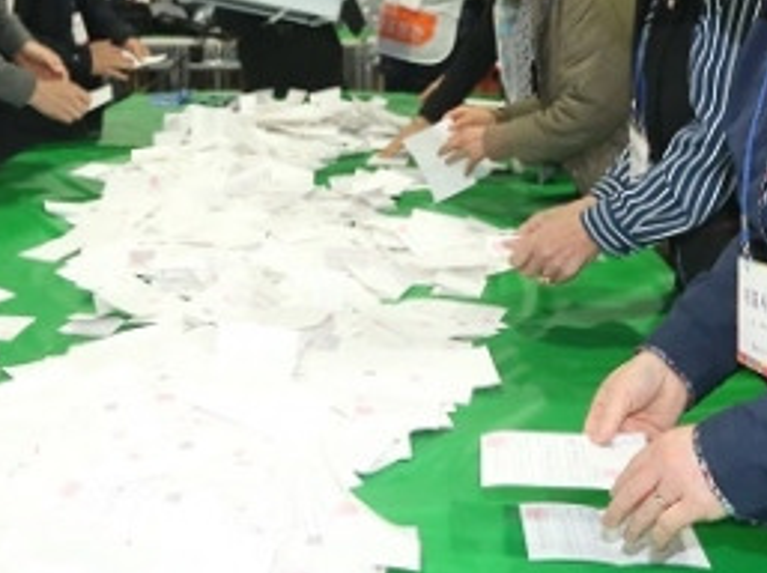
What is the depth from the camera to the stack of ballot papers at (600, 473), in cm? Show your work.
Edges: (482, 436), (709, 567)
Real span across the line of sight ≈ 25.0 cm
Span in pixels = √((709 − 482)² + (567 − 436)²) = 262 px
Focal length ≈ 1370 px
Depth = focal length × real span ÷ span in pixels = 1370 × 25.0 ÷ 262 = 130.7 cm
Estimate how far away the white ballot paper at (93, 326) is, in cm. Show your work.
Edges: (61, 326), (123, 328)
Real span across the line of sight ≈ 8.3 cm
Span in pixels = √((123 − 61)² + (328 − 326)²) = 62 px
Depth = focal length × real span ÷ span in pixels = 1370 × 8.3 ÷ 62 = 183.4 cm
